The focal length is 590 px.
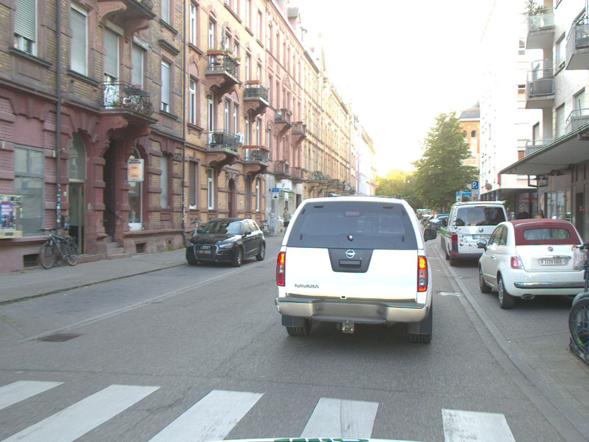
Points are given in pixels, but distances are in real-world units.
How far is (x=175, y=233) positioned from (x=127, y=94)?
6.54m

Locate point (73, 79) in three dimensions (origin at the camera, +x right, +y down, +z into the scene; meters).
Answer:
(-6.43, -3.93, 17.18)

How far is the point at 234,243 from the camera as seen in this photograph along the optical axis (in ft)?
59.4

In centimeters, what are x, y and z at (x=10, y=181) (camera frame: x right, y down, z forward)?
(-710, -94, 1480)

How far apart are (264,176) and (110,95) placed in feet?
66.3

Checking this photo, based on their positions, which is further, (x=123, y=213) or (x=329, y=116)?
(x=329, y=116)

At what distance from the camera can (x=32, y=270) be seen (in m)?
15.0

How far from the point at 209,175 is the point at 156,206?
6.83m

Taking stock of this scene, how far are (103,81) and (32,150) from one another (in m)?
4.14

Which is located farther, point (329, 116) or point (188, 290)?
point (329, 116)

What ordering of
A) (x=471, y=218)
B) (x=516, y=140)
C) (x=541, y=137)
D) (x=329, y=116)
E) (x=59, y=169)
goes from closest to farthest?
(x=59, y=169), (x=471, y=218), (x=541, y=137), (x=516, y=140), (x=329, y=116)

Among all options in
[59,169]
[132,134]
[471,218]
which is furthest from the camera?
[132,134]

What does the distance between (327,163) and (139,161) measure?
163 feet

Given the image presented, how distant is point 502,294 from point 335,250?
202 inches

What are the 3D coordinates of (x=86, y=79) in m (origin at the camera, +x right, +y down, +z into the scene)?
(-6.25, -4.07, 17.82)

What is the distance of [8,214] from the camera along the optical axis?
1421cm

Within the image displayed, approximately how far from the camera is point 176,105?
82.4 ft

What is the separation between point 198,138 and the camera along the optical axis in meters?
27.8

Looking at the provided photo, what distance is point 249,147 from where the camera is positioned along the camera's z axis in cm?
3495

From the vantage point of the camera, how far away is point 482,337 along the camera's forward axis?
7.72 m

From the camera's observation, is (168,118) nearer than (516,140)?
Yes

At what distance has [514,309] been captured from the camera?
10074 mm

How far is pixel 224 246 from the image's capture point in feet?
58.7
